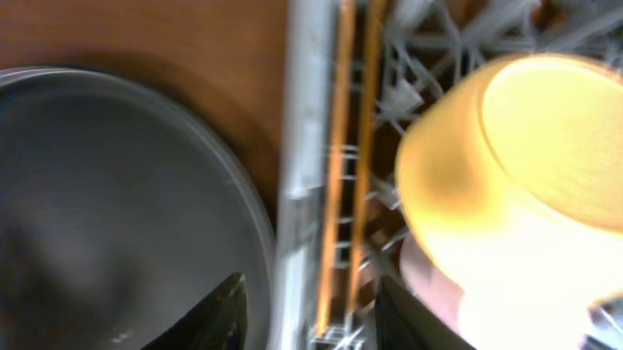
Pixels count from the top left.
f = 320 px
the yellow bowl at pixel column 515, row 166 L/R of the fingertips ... right
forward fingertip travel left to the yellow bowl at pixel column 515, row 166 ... 0.028 m
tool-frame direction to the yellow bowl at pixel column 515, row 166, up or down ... up
